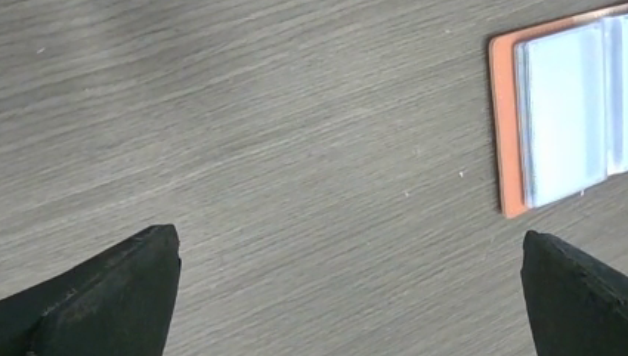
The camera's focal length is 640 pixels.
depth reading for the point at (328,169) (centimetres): 31.3
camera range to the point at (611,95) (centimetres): 35.6
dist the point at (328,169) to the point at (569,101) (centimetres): 14.5
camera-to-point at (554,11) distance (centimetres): 33.8
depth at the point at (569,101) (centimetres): 34.7
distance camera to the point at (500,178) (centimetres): 35.1
